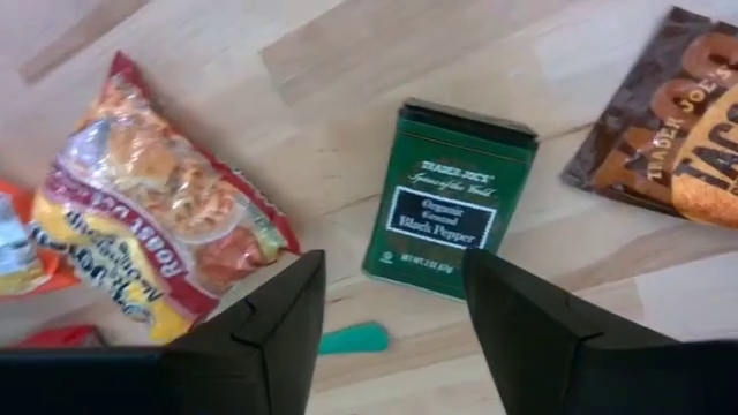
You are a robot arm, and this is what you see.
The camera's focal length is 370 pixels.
Q1. Need depth of the green pepper tin at (451,202) from the camera. Use inches. Tell me briefly.
A1. 6.3 inches.

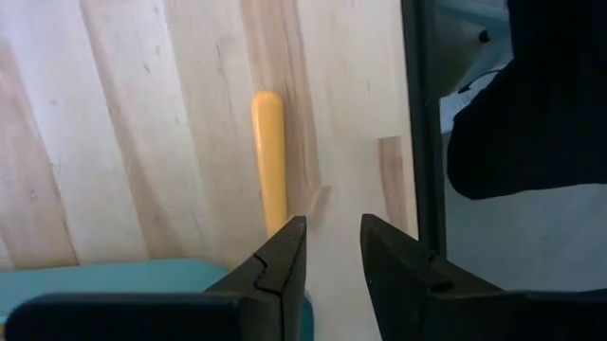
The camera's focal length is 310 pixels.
Q2. Need depth of the yellow-orange stick at (268,155) from the camera. Use inches. Tell me briefly.
A2. 7.8 inches.

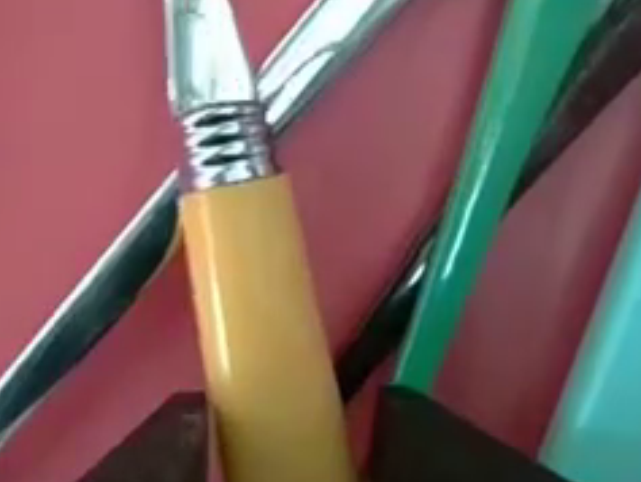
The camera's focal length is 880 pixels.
Q3. Need depth of the yellow handle at (247,347) from the camera. Use inches. Tell me briefly.
A3. 3.9 inches.

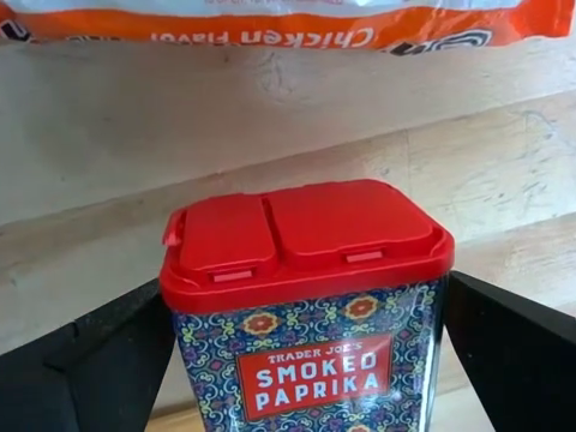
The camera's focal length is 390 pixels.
Q4. Need depth of the paprika tin at (306,299) from the camera. Use inches. Tell me briefly.
A4. 3.2 inches.

